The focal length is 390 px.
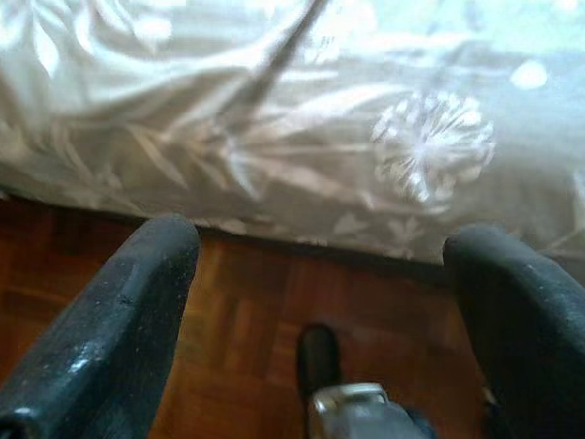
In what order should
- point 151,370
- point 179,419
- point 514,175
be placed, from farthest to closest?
1. point 179,419
2. point 514,175
3. point 151,370

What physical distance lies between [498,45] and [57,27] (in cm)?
33.8

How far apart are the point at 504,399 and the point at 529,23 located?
0.309 m

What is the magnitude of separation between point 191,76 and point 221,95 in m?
0.027

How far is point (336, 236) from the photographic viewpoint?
366 millimetres

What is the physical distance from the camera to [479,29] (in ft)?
0.931

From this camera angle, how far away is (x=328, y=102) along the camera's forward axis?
0.927 feet

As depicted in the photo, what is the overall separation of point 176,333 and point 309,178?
8.76 inches

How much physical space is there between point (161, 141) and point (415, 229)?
0.216 meters

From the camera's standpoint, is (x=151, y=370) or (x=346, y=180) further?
(x=346, y=180)

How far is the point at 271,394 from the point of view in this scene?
0.658 m

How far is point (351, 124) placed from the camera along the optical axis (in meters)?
0.282

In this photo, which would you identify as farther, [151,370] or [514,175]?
[514,175]

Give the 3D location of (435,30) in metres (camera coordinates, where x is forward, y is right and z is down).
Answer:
(0.285, 0.108, -0.143)

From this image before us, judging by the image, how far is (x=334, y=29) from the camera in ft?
0.945

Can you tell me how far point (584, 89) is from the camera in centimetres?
27.2

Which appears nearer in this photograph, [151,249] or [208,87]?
[151,249]

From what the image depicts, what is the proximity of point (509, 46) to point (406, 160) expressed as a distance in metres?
0.114

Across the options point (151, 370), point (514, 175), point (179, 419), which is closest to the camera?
point (151, 370)

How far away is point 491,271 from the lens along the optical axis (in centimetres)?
8.2

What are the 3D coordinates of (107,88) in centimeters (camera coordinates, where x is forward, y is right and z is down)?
(28.8, -14.1, -10.0)

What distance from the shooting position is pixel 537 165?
0.272 m

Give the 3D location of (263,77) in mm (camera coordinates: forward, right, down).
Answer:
(284, -22, -106)
